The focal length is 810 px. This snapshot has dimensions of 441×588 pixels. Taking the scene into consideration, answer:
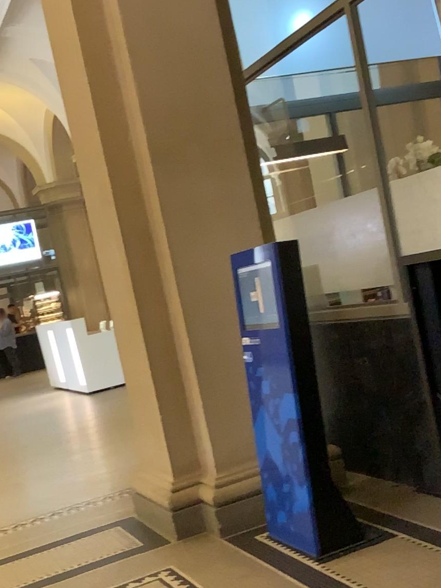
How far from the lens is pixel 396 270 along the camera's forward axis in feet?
13.5

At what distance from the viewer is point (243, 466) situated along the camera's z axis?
13.6 feet

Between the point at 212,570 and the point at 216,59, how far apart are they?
2.61 metres

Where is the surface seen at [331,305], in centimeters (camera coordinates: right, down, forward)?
(64, 7, 474)

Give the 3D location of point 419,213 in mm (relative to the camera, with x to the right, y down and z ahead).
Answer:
(950, -384, 3952)

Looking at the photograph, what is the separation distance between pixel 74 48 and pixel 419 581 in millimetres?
3192

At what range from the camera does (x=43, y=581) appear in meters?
3.92

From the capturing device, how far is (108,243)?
4452 mm

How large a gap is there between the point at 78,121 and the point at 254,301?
1537 mm

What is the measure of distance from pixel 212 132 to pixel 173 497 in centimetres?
196

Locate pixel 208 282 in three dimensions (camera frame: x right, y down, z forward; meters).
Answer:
(-0.06, -0.06, 4.31)

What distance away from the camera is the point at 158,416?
4375 millimetres

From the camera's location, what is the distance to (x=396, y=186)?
4166 millimetres

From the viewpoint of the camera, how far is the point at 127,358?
177 inches

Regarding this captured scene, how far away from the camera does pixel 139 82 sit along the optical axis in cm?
424

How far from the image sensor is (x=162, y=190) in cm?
423
